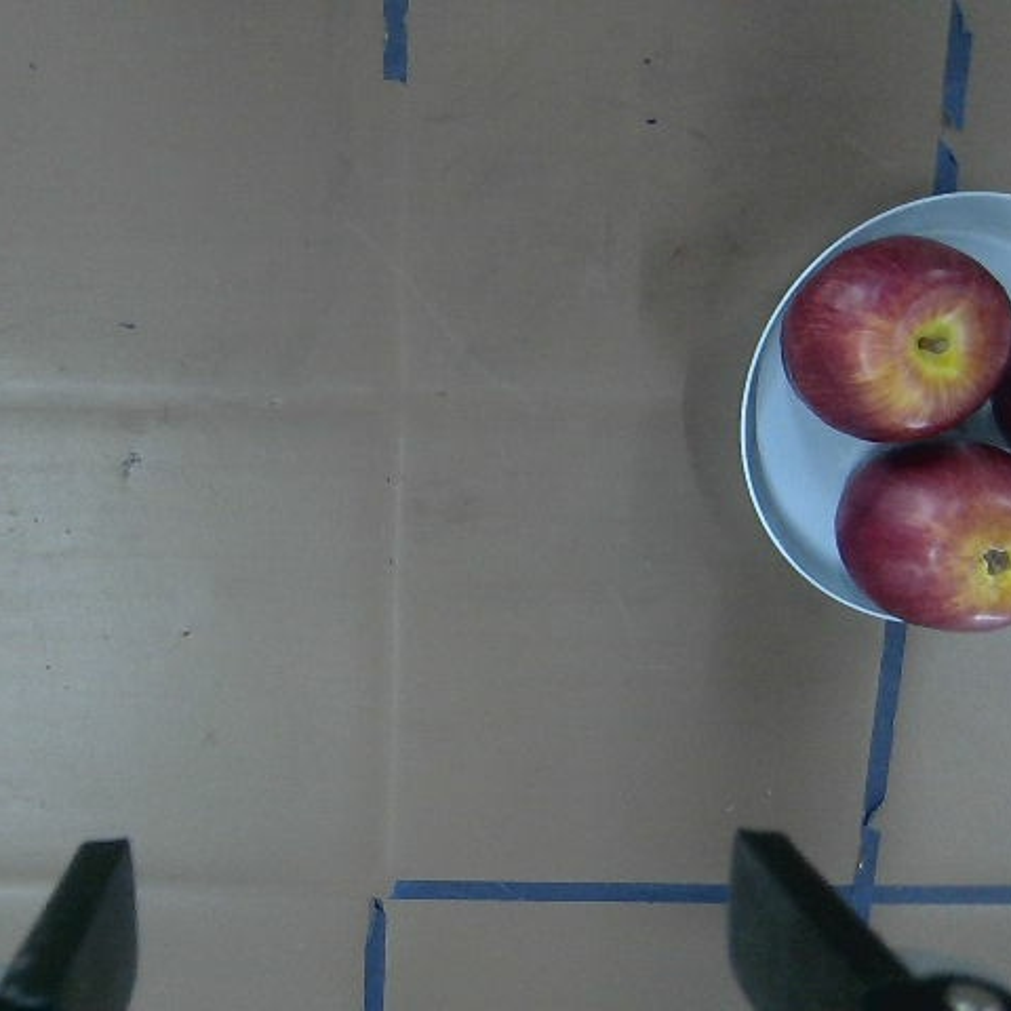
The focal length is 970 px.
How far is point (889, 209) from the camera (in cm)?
41.3
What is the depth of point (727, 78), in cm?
40.5
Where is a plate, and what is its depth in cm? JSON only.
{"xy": [801, 462], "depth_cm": 42.7}
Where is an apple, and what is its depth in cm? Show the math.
Position in the image: (900, 327)
Opposite edges: (849, 432), (943, 243)
Apparent size = √((943 - 849)² + (432 - 243)²) = 211 px
Real size ≈ 7.6 cm
Distance from the camera = focal length × real size / apparent size = 970 × 7.6 / 211 = 34.9 cm
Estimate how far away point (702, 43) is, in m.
0.402
